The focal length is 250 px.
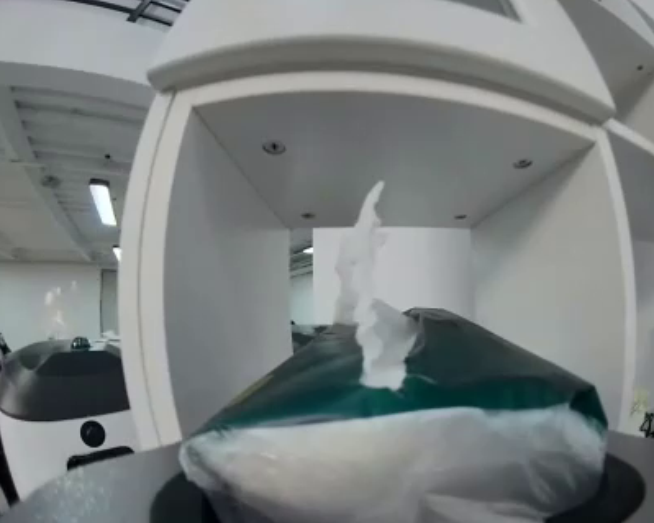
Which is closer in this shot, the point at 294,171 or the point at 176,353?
the point at 176,353

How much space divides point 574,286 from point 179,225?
256mm

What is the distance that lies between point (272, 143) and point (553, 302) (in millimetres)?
243

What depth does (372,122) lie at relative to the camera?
0.140 metres

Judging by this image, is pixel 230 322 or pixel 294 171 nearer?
pixel 230 322

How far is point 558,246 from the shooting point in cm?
14.3

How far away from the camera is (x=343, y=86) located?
4.69 inches

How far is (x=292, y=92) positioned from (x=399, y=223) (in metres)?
0.227

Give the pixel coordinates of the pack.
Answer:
[399, 430]

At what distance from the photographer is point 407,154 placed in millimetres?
169

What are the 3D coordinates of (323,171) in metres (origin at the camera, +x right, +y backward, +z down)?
(-0.004, -0.198, -0.071)

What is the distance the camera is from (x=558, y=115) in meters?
0.106

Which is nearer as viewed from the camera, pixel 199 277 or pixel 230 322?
pixel 199 277

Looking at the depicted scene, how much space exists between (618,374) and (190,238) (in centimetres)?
27.1

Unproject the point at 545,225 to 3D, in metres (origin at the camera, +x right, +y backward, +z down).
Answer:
(0.180, -0.159, -0.039)

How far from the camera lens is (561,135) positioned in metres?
0.110

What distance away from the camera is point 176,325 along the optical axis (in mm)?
115

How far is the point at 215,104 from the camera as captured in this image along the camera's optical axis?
5.01 inches
